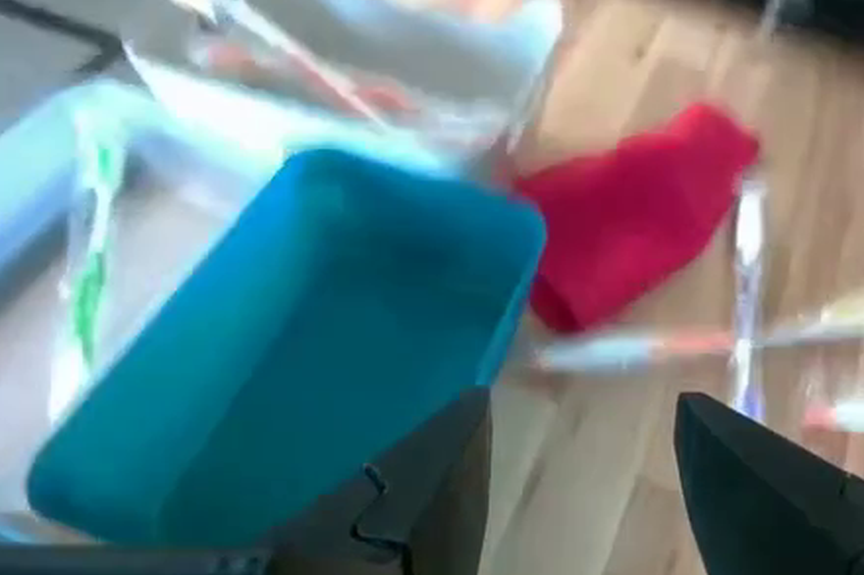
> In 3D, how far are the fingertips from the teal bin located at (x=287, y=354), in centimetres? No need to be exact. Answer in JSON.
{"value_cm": 24}
